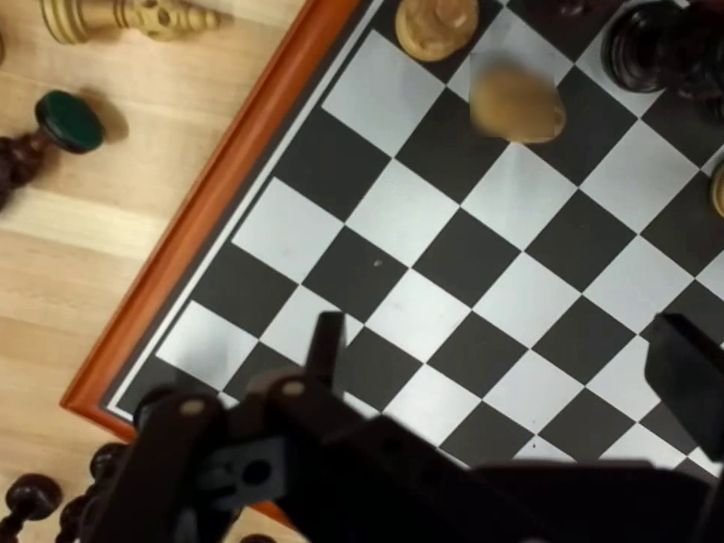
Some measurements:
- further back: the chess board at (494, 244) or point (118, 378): Point (118, 378).
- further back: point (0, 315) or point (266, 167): Point (0, 315).
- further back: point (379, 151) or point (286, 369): Point (286, 369).
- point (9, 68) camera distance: 27.2 cm.
